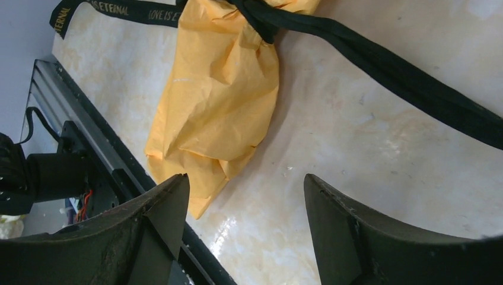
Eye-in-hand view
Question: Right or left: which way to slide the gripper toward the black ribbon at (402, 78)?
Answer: Right for the black ribbon at (402, 78).

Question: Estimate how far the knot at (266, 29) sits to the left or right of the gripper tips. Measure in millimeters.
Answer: Roughly 13 mm right for the knot at (266, 29).

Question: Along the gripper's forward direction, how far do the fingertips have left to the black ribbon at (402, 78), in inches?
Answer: 1.0 in more.

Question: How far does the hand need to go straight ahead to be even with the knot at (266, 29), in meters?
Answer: The knot at (266, 29) is 0.075 m ahead.

